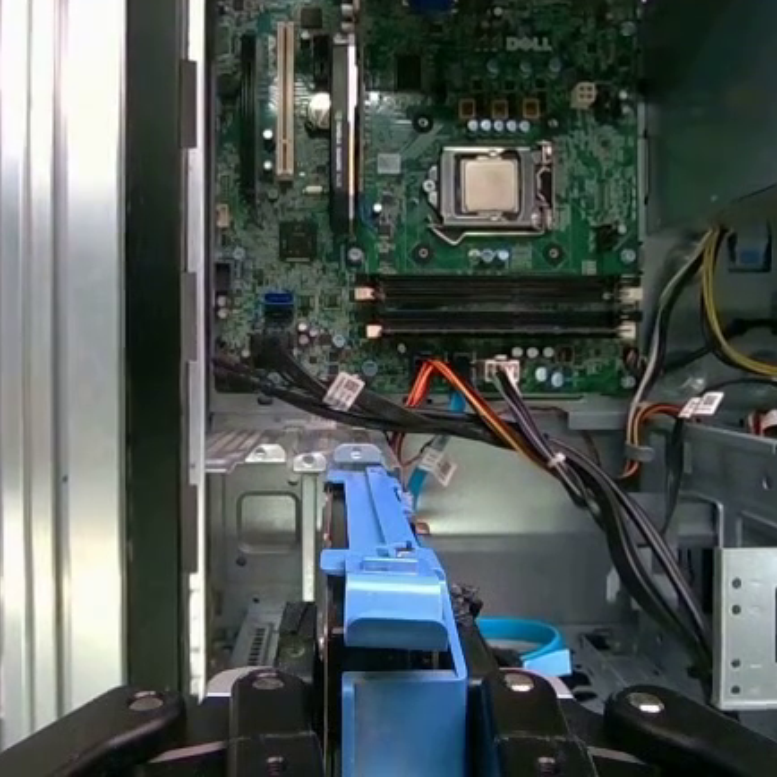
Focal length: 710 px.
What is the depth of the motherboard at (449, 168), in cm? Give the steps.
Real size ~ 24.3 cm
Edge pixels: (215, 168), (638, 168)
Size in the image = 638 - 215 = 423 px
Distance = focal length * real size / size in the image = 710 * 24.3 / 423 = 40.8 cm
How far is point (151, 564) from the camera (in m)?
0.246
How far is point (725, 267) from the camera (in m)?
0.415
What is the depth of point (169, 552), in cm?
24.7
